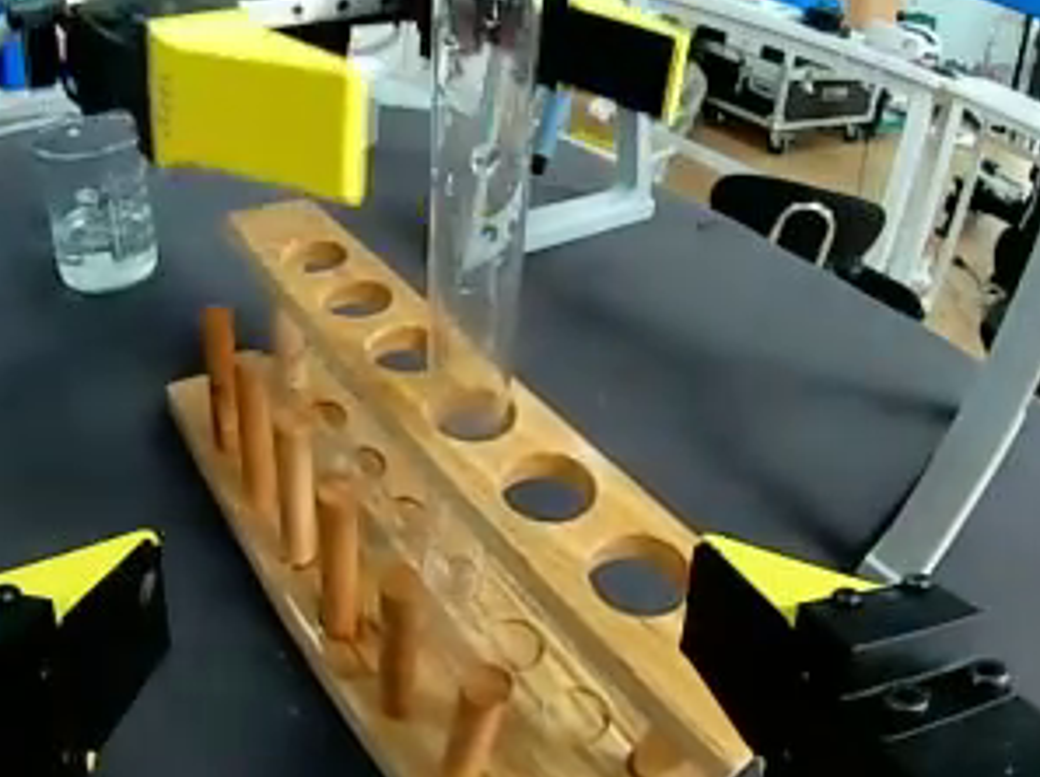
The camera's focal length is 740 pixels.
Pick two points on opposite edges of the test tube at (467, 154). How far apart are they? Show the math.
True size ~ 1.8 cm
Edges: (433, 154), (528, 156)
Size in pixels = sqrt((528 - 433)**2 + (156 - 154)**2) = 95 px
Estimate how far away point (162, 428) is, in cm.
28.9
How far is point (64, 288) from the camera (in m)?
0.376
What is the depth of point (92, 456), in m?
0.270
